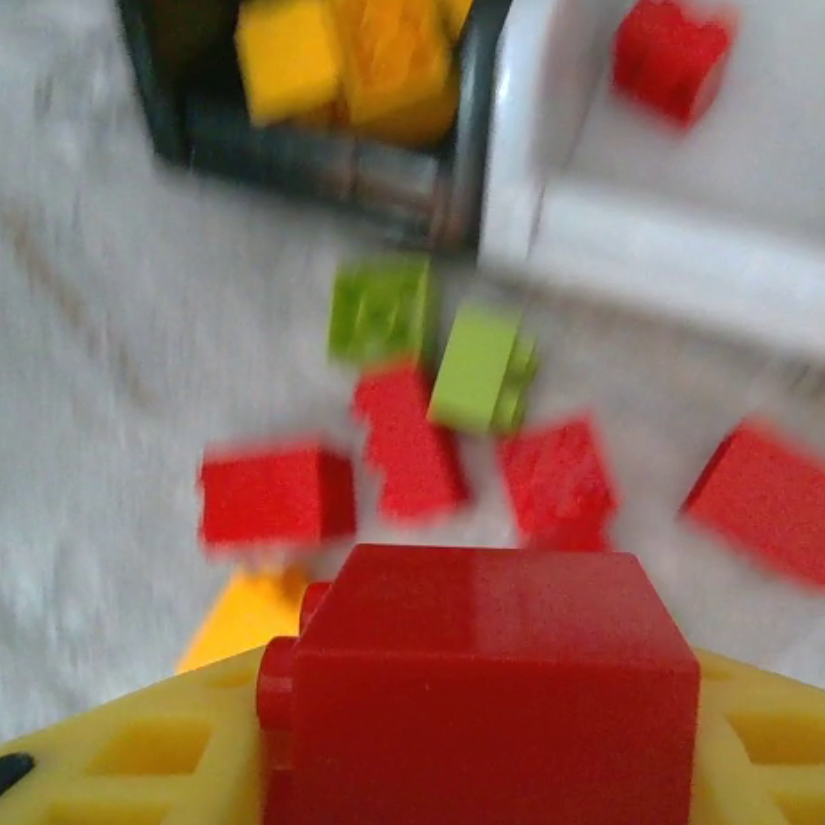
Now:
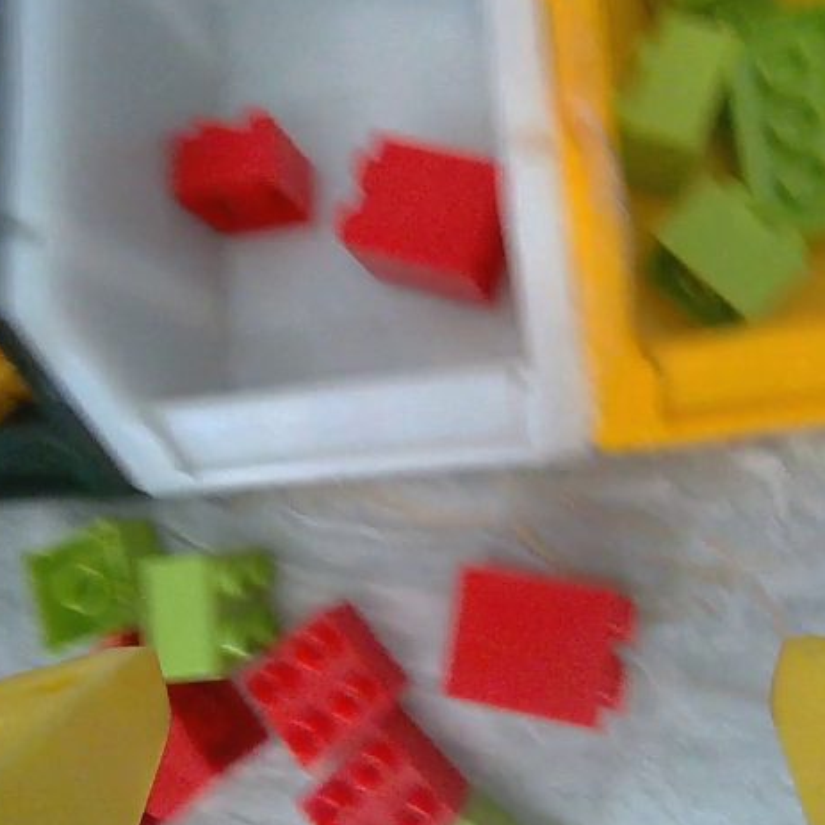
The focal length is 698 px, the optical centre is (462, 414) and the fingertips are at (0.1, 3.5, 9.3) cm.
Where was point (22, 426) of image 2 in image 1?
[411, 149]
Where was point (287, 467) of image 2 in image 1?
[620, 276]
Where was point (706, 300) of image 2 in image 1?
out of view
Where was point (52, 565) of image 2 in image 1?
[361, 284]
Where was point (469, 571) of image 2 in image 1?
[744, 430]
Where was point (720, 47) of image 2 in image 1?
out of view
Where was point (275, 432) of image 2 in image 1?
[635, 243]
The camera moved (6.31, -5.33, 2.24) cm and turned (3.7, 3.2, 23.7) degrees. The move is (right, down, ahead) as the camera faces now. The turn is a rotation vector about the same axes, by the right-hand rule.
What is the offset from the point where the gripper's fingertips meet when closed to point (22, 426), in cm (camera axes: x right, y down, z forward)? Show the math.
Same point in image 1: (411, 149)
Lens distortion: small
Corrected for the turn = (411, 149) rotated by (-3.7, -3.2, -23.7) degrees = (282, 246)
Disparity in x = 282 - 22 = 260 px
Pixels from centre = 282 - 462 = -180 px
Depth = (focal length * move right - pixels from centre * move ahead) / disparity = (698 * 6.31 - (-180) * 2.24) / 260 = (4404.38 - (-403.2)) / 260 = 4807.58 / 260 = 18.5 cm
Right of the camera = (x - centre x) * depth / focal length = (22 - 462) * 18.5 / 698 = -11.7 cm
Down from the camera = (y - centre y) * depth / focal length = (426 - 414) * 18.5 / 698 = 0.3 cm
Offset = (right, down, depth) - fingertips = (-11.7, 0.3, 18.5) - (0.1, 3.5, 9.3) = (-11.8, -3.2, 9.2) cm
Is that point where the fingertips would close? no
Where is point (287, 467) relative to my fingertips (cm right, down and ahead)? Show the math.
Same point in image 1: (620, 276)
Lens distortion: small
Corrected for the turn = (620, 276) rotated by (-3.7, -3.2, -23.7) degrees = (521, 279)
Disparity in x = 521 - 287 = 234 px
Pixels from centre = 521 - 462 = 59 px
Depth = (focal length * move right - pixels from centre * move ahead) / disparity = (698 * 6.31 - 59 * 2.24) / 234 = (4404.38 - 132.16) / 234 = 4272.22 / 234 = 18.3 cm
Right of the camera = (x - centre x) * depth / focal length = (287 - 462) * 18.3 / 698 = -4.6 cm
Down from the camera = (y - centre y) * depth / focal length = (467 - 414) * 18.3 / 698 = 1.4 cm
Offset = (right, down, depth) - fingertips = (-4.6, 1.4, 18.3) - (0.1, 3.5, 9.3) = (-4.7, -2.1, 9.0) cm
Is that point where the fingertips would close? no
